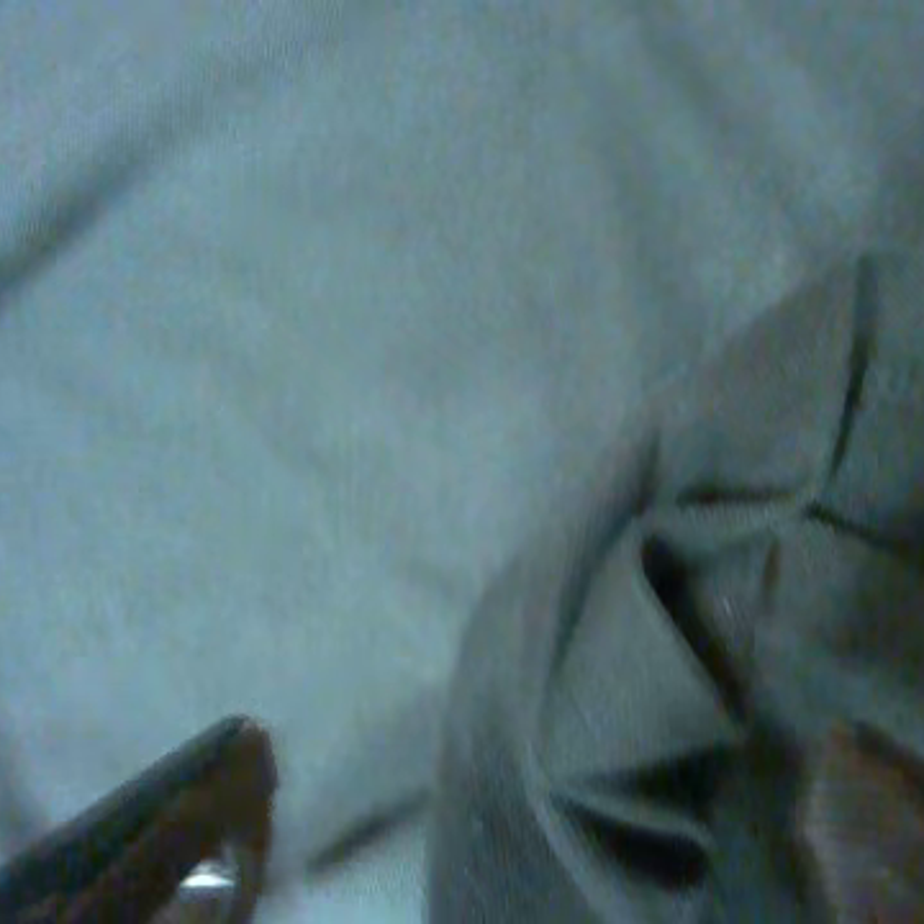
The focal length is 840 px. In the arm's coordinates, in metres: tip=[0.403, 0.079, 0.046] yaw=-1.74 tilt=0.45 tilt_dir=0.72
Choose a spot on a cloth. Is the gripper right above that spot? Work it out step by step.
Cloth: at (222, 281)
Where the gripper would land: (648, 618)
Error right in the image ≈ -0.089 m
Error up in the image ≈ 0.058 m
Image right, in the arm's axes = (cos(yaw), sin(yaw)) = (cos(-1.74), sin(-1.74)) = (-0.168, -0.986)
Image up, in the arm's axes = (-sin(yaw), cos(yaw)) = (0.986, -0.168)
Move = error right × image right + error up × image up = -0.089 × (-0.168, -0.986) + 0.058 × (0.986, -0.168) = (0.072, 0.078) m
Goal = tip + move = (0.403, 0.079) + (0.072, 0.078) = (0.475, 0.157) m
Distance to move = √(0.072² + 0.078²) = 0.106 m
Lined up (within 0.02 m)? 0.106 ≥ 0.02, so no
